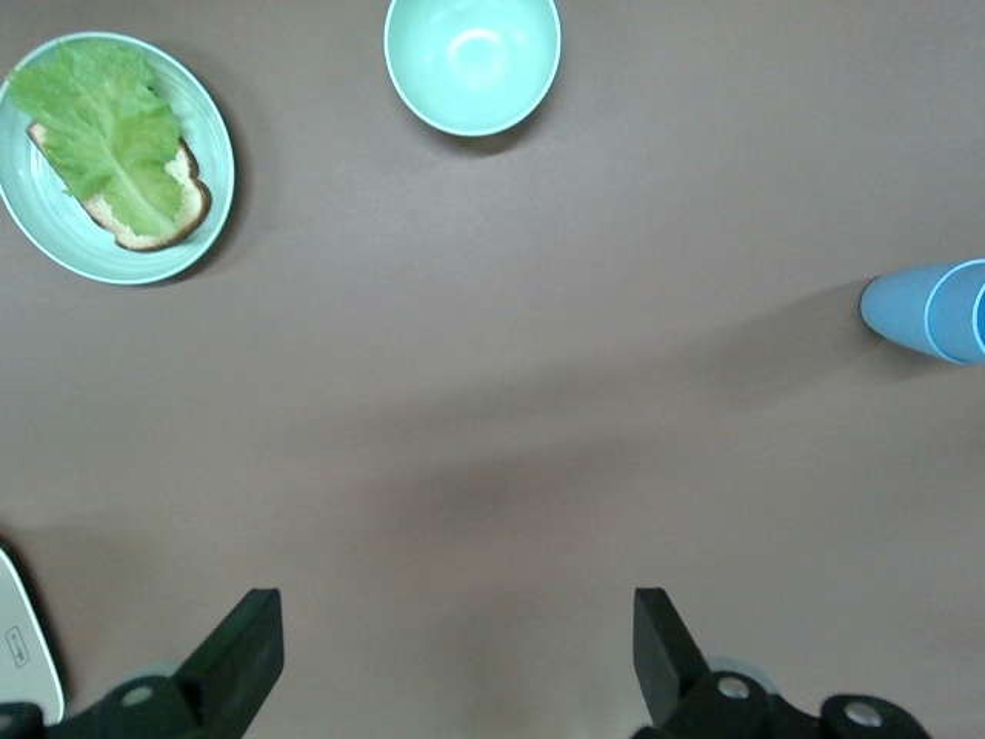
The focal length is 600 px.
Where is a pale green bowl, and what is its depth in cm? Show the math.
Location: (470, 62)
Edge pixels: (388, 68), (556, 68)
Size in pixels = 556 - 388 = 168 px
Actual size ≈ 13.0 cm
Depth = focal length · actual size / size in pixels = 600 · 13.0 / 168 = 46.4 cm
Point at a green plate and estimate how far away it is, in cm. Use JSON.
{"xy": [50, 216], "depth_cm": 51.0}
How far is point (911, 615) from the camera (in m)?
0.598
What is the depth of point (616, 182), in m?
0.515
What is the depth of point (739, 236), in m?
0.524
